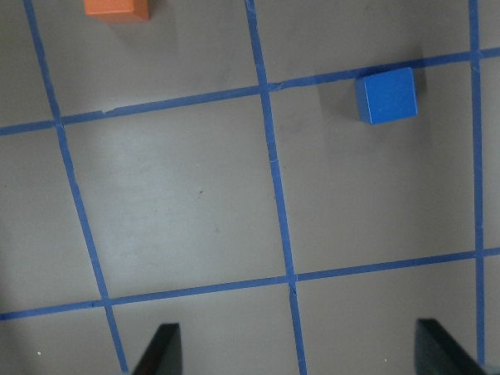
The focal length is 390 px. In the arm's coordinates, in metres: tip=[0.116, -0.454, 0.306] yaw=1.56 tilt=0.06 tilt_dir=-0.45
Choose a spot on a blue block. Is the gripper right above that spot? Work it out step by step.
Blue block: at (385, 94)
Spot straight below the gripper: (284, 195)
Offset right in the picture ~ 0.104 m
Offset up in the picture ~ 0.112 m
Picture right, in the arm's axes = (cos(yaw), sin(yaw)) = (cos(1.56), sin(1.56)) = (0.011, 1.000)
Picture up, in the arm's axes = (-sin(yaw), cos(yaw)) = (-1.000, 0.011)
Move = offset right * picture right + offset up * picture up = 0.104 * (0.011, 1.000) + 0.112 * (-1.000, 0.011) = (-0.111, 0.105) m
New position = tip + move = (0.116, -0.454) + (-0.111, 0.105) = (0.005, -0.349) m
Length of the move = sqrt((-0.111)**2 + 0.105**2) = 0.153 m
Lined up (within 0.02 m)? 0.153 >= 0.02, so no
